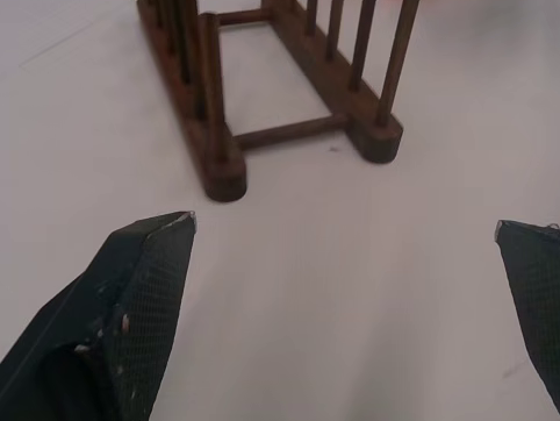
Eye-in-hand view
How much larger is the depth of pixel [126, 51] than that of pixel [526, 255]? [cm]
23.1 cm
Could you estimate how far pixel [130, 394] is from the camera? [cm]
7.1 cm
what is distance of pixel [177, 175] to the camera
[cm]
24.2 cm
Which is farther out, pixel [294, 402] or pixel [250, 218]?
Pixel [250, 218]
